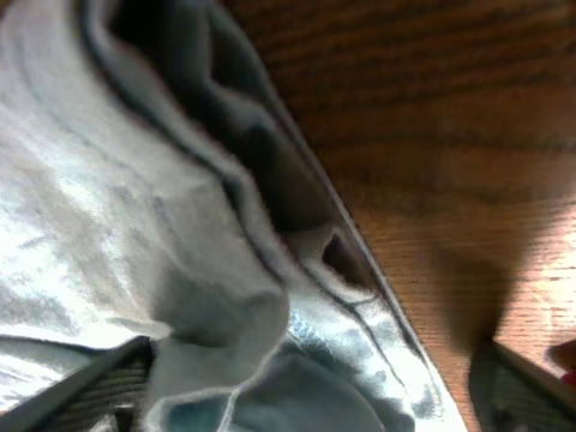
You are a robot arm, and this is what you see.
The distance from the camera to the grey garment at pixel (307, 342) is 4 inches.
